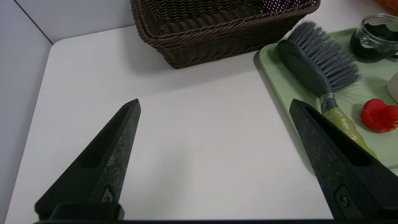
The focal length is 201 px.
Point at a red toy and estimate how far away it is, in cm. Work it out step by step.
Pixel: (378, 115)
Edge pixels: (379, 99), (379, 132)
Size in pixels = 132 − 99 = 33 px
True size ≈ 4.9 cm
Depth = focal length × true size / size in pixels = 201 × 4.9 / 33 = 29.8 cm
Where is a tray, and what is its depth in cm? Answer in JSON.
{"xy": [273, 71], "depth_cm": 36.8}
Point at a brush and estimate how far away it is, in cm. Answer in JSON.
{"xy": [317, 68], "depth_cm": 30.8}
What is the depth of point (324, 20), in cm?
43.8
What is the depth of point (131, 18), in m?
0.462
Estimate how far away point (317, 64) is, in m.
0.315
